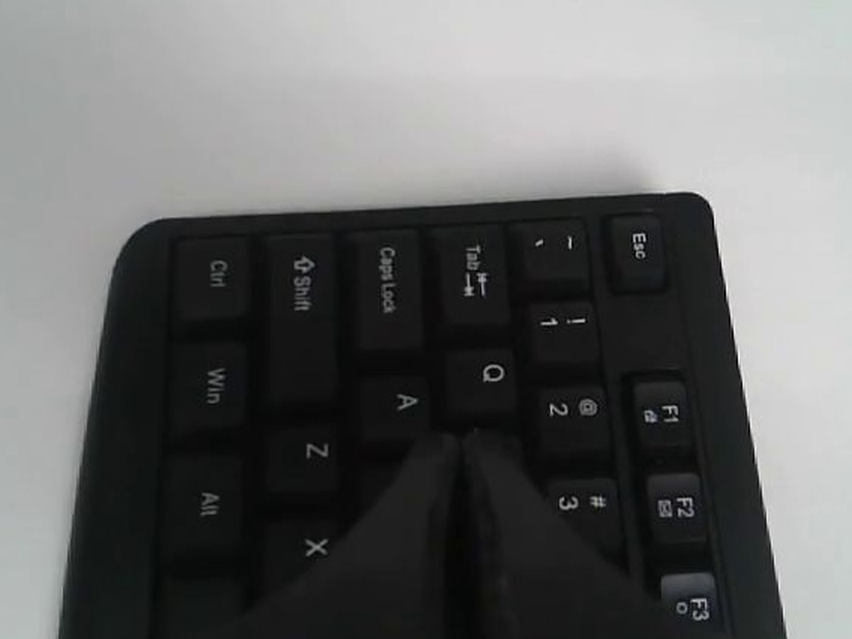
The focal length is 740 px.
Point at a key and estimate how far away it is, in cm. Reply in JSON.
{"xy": [302, 300], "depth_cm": 16.1}
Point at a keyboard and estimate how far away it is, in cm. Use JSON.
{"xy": [281, 350], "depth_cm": 15.8}
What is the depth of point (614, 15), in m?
0.211
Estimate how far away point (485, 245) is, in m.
0.166
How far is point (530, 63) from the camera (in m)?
0.205
